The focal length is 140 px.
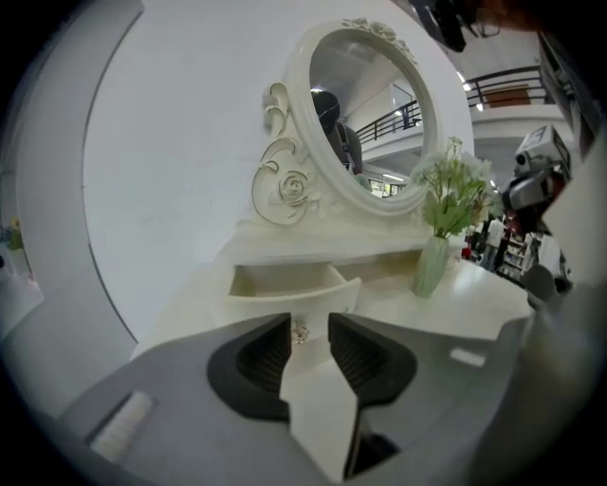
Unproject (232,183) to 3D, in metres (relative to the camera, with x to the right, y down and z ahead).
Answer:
(-0.148, -0.121, 0.261)

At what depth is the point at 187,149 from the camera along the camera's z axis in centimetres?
21.9

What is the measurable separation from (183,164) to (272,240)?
0.26m

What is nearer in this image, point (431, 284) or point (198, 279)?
point (431, 284)

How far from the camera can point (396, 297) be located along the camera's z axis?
24.3 centimetres

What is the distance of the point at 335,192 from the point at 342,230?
0.09m

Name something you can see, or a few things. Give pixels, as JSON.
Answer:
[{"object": "oval mirror", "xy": [365, 114]}]

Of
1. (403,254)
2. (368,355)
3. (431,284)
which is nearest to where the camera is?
(368,355)

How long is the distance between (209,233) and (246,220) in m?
0.10

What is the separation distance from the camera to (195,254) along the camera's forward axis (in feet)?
0.95

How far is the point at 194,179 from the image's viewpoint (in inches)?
9.57

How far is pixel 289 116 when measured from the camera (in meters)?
0.23

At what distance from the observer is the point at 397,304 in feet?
0.74

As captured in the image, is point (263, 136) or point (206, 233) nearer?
point (263, 136)

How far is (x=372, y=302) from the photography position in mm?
236

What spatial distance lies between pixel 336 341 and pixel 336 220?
0.27 meters

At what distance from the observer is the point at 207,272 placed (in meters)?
0.29

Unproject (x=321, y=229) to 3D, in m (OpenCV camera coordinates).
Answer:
(0.034, -0.032, 0.318)
